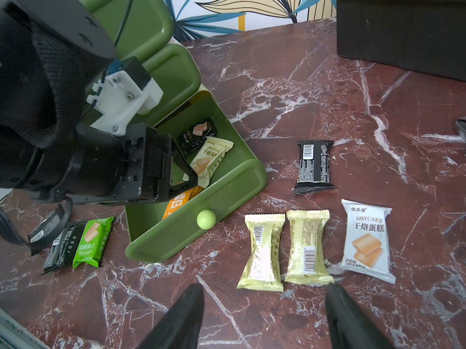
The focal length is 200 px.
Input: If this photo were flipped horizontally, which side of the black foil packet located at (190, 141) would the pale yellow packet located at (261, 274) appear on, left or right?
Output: left
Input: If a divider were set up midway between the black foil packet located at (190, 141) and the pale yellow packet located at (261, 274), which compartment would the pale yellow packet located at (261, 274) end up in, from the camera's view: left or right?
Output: right
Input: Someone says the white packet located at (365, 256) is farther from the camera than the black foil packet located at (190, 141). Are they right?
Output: no
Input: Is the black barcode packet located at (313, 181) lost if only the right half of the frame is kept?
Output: no
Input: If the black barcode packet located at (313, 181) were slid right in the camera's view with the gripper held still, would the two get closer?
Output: no
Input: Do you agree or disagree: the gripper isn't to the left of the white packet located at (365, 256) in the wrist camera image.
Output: disagree
